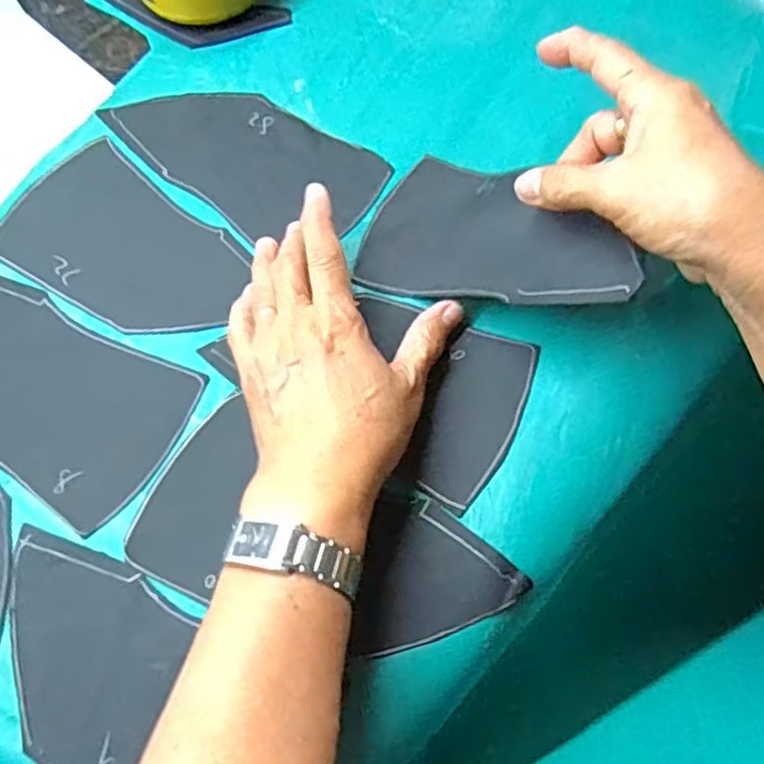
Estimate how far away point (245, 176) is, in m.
0.423
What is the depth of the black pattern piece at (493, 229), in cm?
37.2
